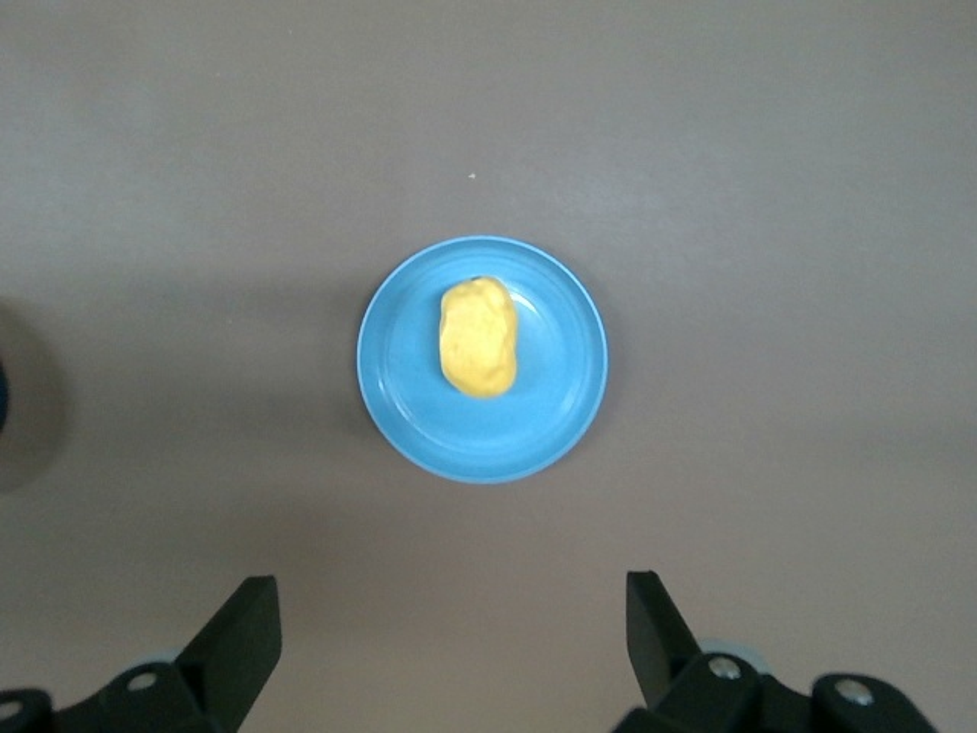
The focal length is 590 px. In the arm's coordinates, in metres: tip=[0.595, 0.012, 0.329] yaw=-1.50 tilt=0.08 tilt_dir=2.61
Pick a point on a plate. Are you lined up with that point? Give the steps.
Plate: pixel (460, 435)
Going straight down, the gripper lands at: (490, 380)
Gap right in the picture ≈ -0.027 m
Gap up in the picture ≈ -0.054 m
Picture right, in the arm's axes = (cos(yaw), sin(yaw)) = (cos(-1.50), sin(-1.50)) = (0.071, -0.997)
Picture up, in the arm's axes = (-sin(yaw), cos(yaw)) = (0.997, 0.071)
Move = gap right × picture right + gap up × picture up = -0.027 × (0.071, -0.997) + (-0.054) × (0.997, 0.071) = (-0.056, 0.023) m
Target = tip + move = (0.595, 0.012) + (-0.056, 0.023) = (0.539, 0.035) m
Distance to move = √((-0.056)² + 0.023²) = 0.061 m
Lined up (within 0.02 m)? 0.061 ≥ 0.02, so no
